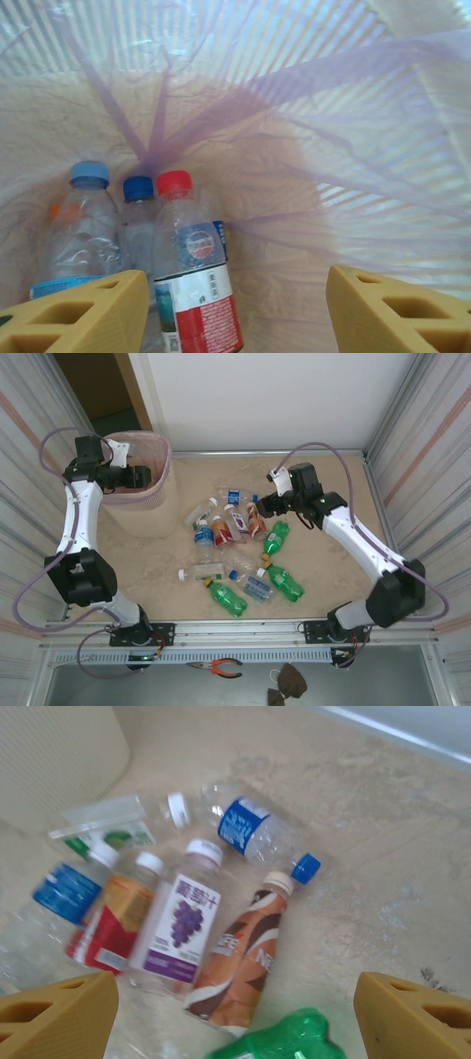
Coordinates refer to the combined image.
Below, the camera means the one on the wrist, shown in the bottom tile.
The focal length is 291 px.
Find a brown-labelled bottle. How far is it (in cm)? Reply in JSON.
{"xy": [243, 956], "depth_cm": 25.2}
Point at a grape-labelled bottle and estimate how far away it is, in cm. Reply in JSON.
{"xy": [183, 919], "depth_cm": 27.6}
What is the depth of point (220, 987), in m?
0.239
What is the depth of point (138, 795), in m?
0.332
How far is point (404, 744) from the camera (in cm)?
40.0
